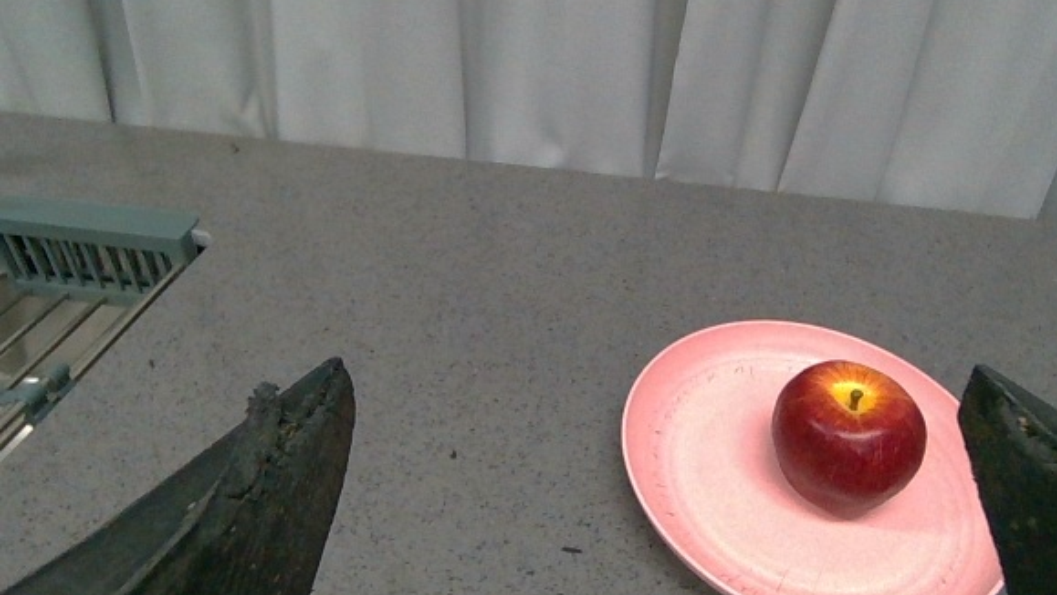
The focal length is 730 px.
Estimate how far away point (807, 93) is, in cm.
69.7
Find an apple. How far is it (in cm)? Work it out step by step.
Pixel: (849, 435)
Endpoints: (794, 486), (897, 383)
Apparent span = √((897 − 794)² + (486 − 383)²) = 146 px
Real span ≈ 8.1 cm
Depth = focal length × real span / apparent span = 730 × 8.1 / 146 = 40.5 cm
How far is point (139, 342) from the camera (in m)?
0.515
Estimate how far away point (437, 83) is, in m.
0.731
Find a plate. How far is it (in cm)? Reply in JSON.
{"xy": [910, 570], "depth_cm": 39.0}
